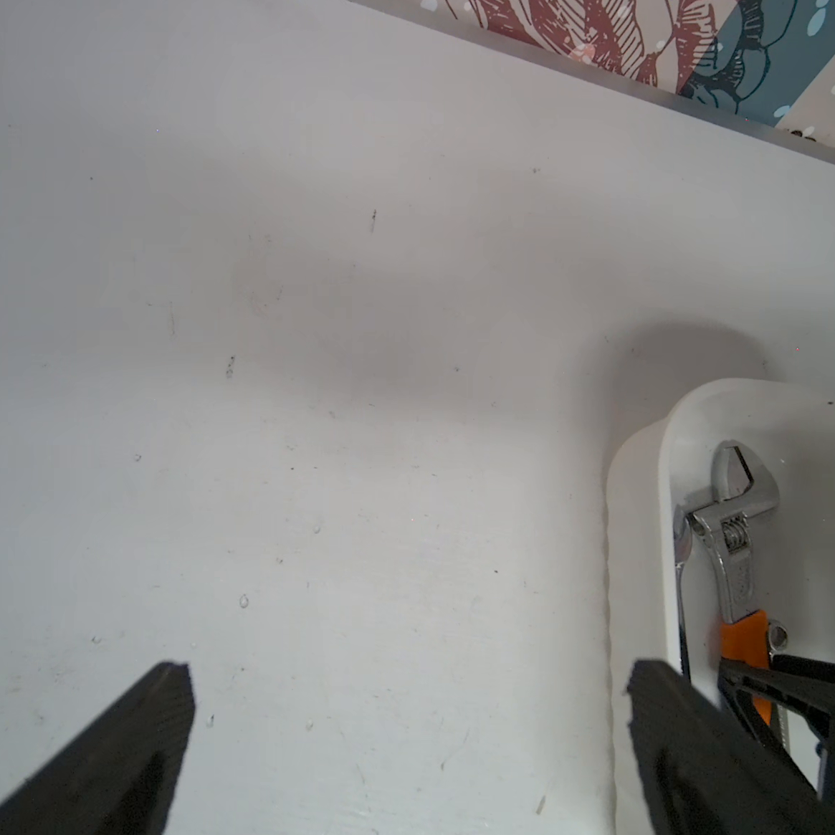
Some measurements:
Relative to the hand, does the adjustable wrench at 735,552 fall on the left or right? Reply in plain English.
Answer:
Going by the photo, right.
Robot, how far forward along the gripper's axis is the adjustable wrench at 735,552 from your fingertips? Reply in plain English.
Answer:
The adjustable wrench at 735,552 is 5.8 inches ahead.
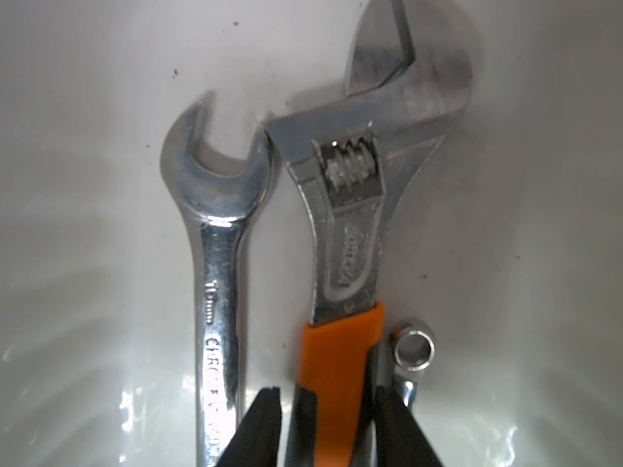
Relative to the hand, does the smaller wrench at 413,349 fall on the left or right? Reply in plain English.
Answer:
Going by the photo, right.
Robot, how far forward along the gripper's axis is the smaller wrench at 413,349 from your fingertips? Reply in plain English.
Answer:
The smaller wrench at 413,349 is 0.6 inches ahead.
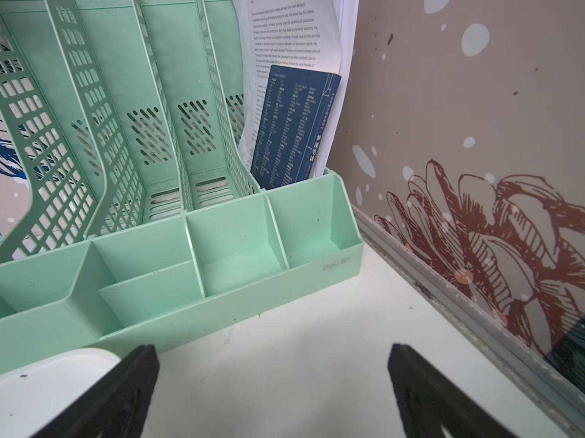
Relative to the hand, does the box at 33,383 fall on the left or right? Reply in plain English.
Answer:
Going by the photo, left.
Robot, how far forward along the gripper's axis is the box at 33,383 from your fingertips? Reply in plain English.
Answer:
The box at 33,383 is 2.3 inches ahead.
